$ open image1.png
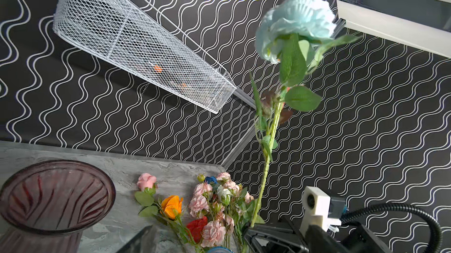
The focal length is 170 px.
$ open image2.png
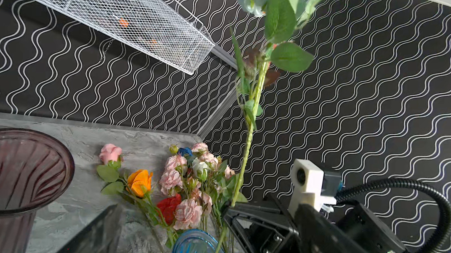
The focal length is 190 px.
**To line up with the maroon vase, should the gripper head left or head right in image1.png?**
left

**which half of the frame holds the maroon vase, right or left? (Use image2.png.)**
left

